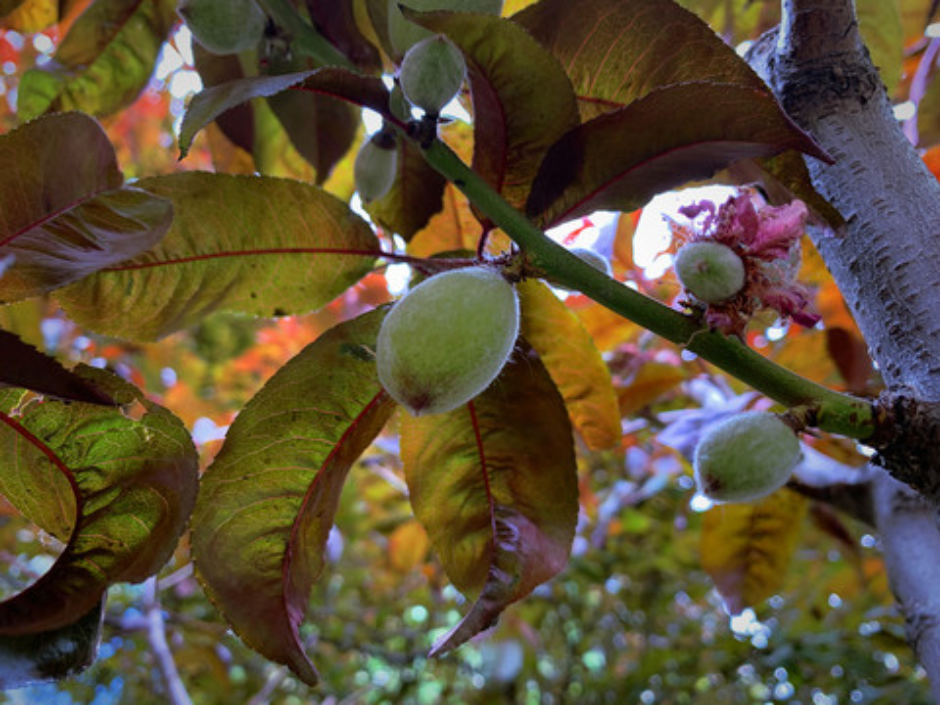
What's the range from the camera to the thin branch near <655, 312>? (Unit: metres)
The thin branch near <655, 312> sits about 0.221 m away.
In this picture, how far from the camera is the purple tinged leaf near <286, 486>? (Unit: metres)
It's 0.248 m away.
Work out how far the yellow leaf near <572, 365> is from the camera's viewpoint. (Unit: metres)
Around 0.296 m.
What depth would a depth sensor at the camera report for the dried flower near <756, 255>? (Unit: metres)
The depth is 0.237 m.
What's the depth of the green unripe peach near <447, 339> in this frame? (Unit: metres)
Somewhere near 0.207 m.
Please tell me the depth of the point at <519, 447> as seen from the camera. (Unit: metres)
Its depth is about 0.259 m.
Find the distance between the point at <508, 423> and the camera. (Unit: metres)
0.260 m from the camera.
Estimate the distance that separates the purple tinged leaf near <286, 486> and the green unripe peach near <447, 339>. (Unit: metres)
0.062 m
